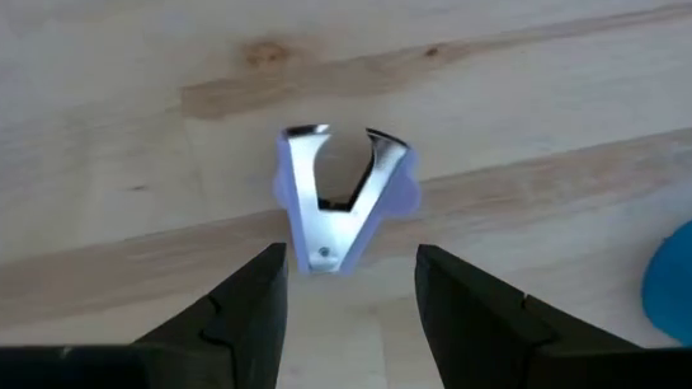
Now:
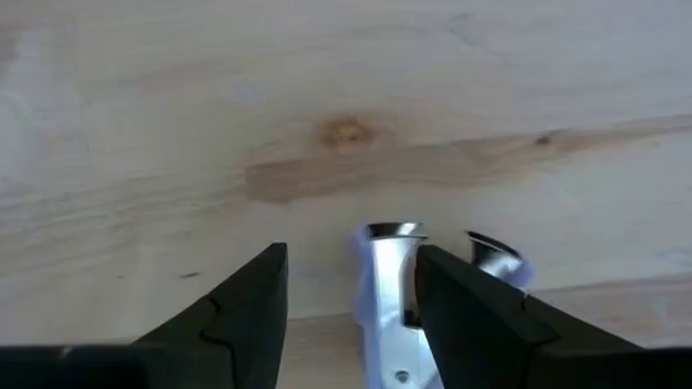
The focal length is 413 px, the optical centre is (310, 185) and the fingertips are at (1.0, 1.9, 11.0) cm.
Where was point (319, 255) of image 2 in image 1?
[249, 162]
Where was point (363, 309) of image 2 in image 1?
[286, 198]
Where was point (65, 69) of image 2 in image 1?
out of view
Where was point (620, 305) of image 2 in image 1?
[493, 185]
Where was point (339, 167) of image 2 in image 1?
[262, 83]
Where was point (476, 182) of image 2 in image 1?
[377, 90]
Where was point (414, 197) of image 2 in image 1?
[327, 106]
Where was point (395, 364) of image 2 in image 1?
[317, 241]
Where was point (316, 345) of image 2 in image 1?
[252, 237]
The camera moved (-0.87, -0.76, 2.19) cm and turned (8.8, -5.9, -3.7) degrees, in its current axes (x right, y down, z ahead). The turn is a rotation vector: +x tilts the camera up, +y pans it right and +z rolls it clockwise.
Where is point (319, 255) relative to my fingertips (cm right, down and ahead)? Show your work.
Same point in image 1: (249, 162)
Lens distortion: small
Without the rotation = (249, 162) rotated by (-8.8, 5.9, 3.7) degrees = (291, 223)
Disparity in y = 223 - 255 = -32 px
Pixels from centre = 223 - 185 = 38 px
Depth = (focal length · move down - pixels from centre · move ahead) / disparity = (413 · (-0.76) - 38 · 2.19) / (-32) = (-313.88 - 83.22) / (-32) = -397.1 / (-32) = 12.4 cm
Right of the camera = (x - centre x) · depth / focal length = (319 - 310) · 12.4 / 413 = 0.3 cm
Down from the camera = (y - centre y) · depth / focal length = (255 - 185) · 12.4 / 413 = 2.1 cm
From the fingertips = (right, down, depth) - fingertips = (0.3, 2.1, 12.4) - (1.0, 1.9, 11.0) = (-0.7, 0.2, 1.4) cm
If I closed now, would that point be between the fingertips? maybe
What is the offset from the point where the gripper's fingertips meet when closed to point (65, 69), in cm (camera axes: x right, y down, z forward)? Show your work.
Same point in image 1: out of view, so can't triangulate
Depth ≈ 12.0 cm
Right of the camera = (x - centre x) · depth / focal length = (65 - 310) · 12.0 / 413 = -7.1 cm
Down from the camera = (y - centre y) · depth / focal length = (69 - 185) · 12.0 / 413 = -3.4 cm
From the fingertips = (right, down, depth) - fingertips = (-7.1, -3.4, 12.0) - (1.0, 1.9, 11.0) = (-8.1, -5.3, 1.0) cm
If I closed now, would that point be between the fingertips? no
